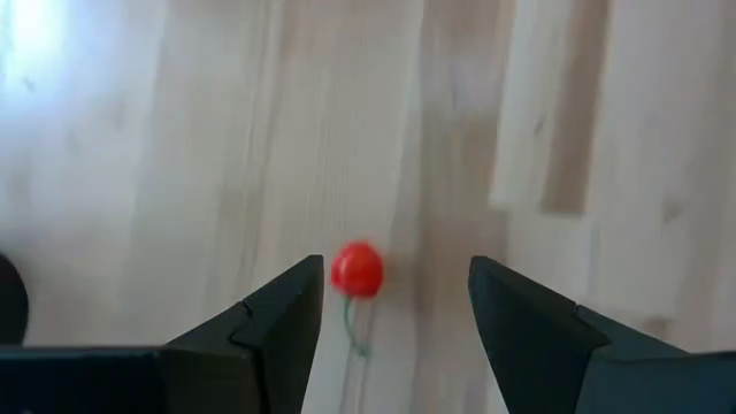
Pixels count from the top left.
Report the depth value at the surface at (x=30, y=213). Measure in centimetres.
19.5

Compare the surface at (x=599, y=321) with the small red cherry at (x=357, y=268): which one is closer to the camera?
surface at (x=599, y=321)

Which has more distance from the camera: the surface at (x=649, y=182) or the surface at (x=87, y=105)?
surface at (x=87, y=105)

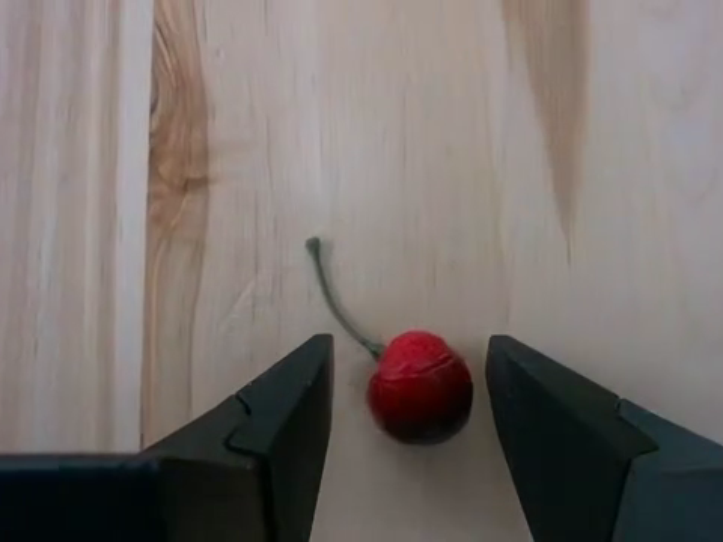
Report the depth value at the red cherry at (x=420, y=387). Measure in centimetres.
10.1

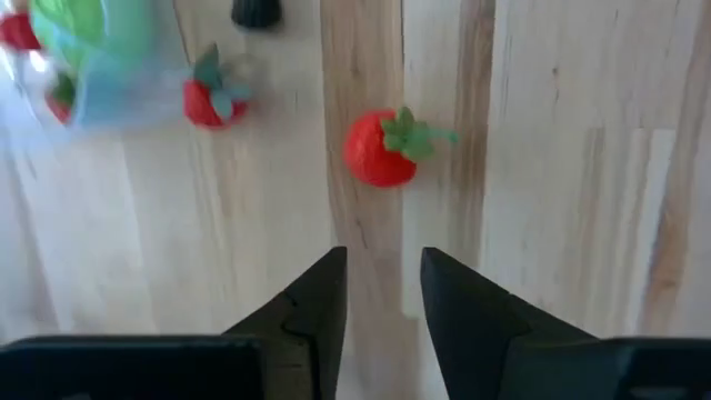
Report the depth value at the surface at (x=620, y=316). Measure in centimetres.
19.9

